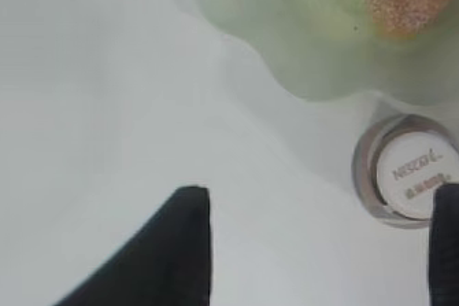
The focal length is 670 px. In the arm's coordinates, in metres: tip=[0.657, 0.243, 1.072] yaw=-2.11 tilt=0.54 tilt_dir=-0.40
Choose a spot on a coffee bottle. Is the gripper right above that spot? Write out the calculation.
Coffee bottle: at (410, 169)
Going straight down, the gripper lands at: (349, 191)
Gap right in the picture ≈ 0.024 m
Gap up in the picture ≈ 0.011 m
Picture right, in the arm's axes = (cos(yaw), sin(yaw)) = (cos(-2.11), sin(-2.11)) = (-0.513, -0.858)
Picture up, in the arm's axes = (-sin(yaw), cos(yaw)) = (0.858, -0.513)
Move = gap right × picture right + gap up × picture up = 0.024 × (-0.513, -0.858) + 0.011 × (0.858, -0.513) = (-0.003, -0.026) m
Target = tip + move = (0.657, 0.243) + (-0.003, -0.026) = (0.654, 0.217) m
Distance to move = √((-0.003)² + (-0.026)²) = 0.026 m
Lined up (within 0.02 m)? 0.026 ≥ 0.02, so no
